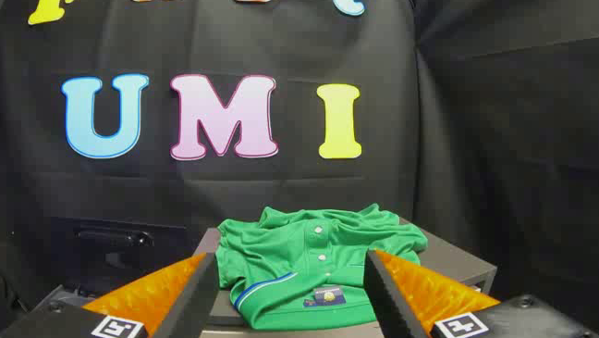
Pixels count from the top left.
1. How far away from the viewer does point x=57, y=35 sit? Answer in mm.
Point x=57, y=35 sits about 767mm away.
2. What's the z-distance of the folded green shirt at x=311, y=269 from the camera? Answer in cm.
Around 36.3cm.
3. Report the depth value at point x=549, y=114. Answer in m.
I'd estimate 0.608m.
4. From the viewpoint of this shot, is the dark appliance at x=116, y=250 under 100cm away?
Yes.
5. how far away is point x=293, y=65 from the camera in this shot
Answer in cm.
103.0cm or so.
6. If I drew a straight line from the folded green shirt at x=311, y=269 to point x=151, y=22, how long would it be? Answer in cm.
Just about 105.5cm.
